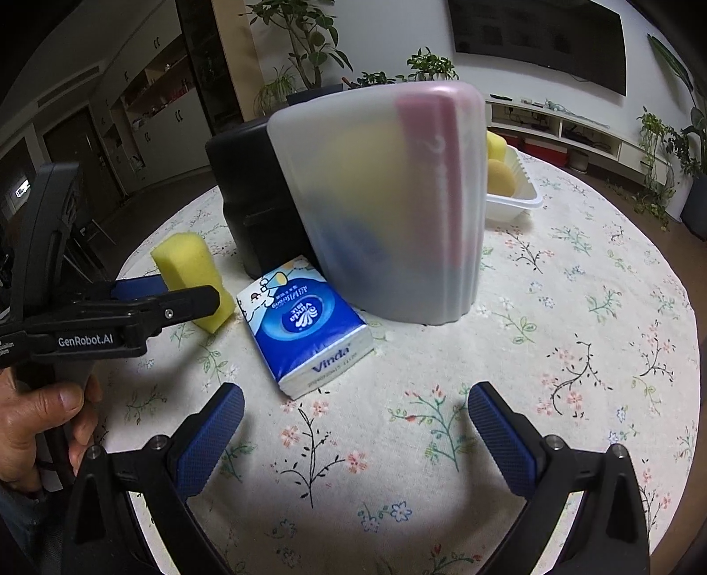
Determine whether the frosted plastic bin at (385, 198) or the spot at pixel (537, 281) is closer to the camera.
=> frosted plastic bin at (385, 198)
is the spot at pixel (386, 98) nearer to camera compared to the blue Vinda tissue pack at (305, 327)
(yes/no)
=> yes
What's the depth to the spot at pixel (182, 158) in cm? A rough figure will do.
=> 242
